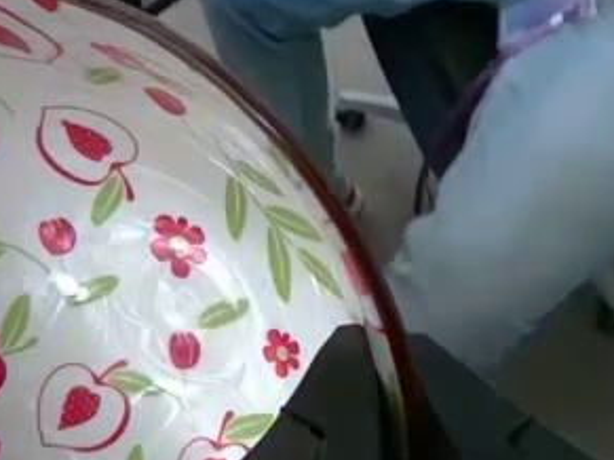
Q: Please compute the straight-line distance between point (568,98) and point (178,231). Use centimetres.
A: Approximately 54.1 cm
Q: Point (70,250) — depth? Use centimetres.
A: Approximately 15.1 cm
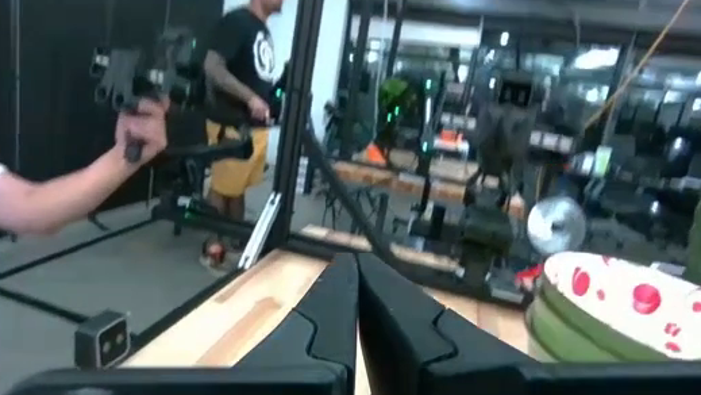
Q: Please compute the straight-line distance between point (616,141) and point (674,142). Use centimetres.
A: Approximately 45.4 cm
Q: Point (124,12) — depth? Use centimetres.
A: Approximately 275.3 cm
